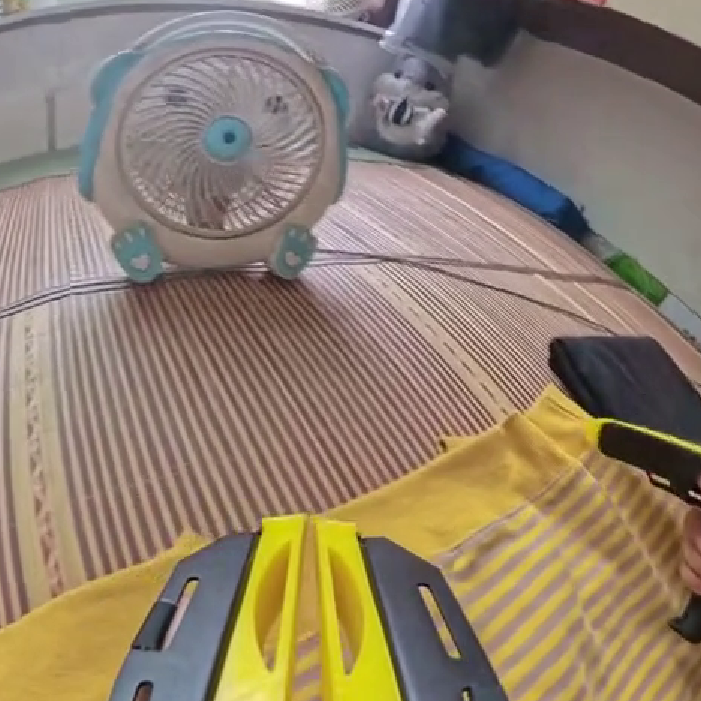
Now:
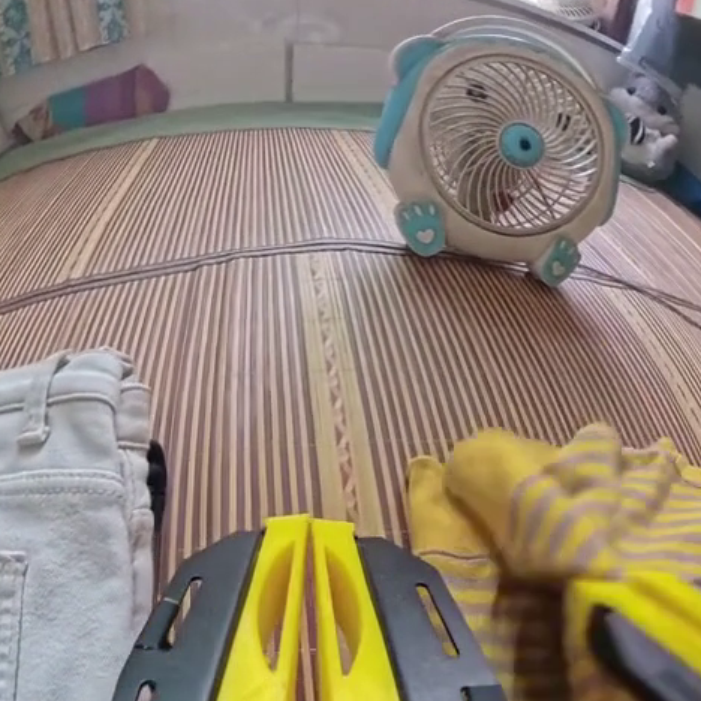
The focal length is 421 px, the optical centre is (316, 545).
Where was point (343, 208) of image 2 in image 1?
[72, 252]
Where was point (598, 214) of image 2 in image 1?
[327, 192]
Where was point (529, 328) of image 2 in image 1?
[262, 328]
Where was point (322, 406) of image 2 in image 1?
[22, 477]
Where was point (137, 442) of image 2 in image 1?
out of view
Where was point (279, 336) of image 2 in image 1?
out of view
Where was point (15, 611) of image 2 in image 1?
out of view
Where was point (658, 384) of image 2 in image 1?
[420, 348]
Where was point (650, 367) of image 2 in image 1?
[410, 333]
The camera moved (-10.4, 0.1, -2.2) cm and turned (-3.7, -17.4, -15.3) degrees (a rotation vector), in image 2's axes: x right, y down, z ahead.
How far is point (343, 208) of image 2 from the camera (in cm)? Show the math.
Match in image 1: (72, 252)
Lens distortion: too large to triangulate
Depth by eye ≈ 45.8 cm
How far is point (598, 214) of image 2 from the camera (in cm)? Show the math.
Match in image 1: (327, 192)
Lens distortion: too large to triangulate
Depth by eye ≈ 32.6 cm
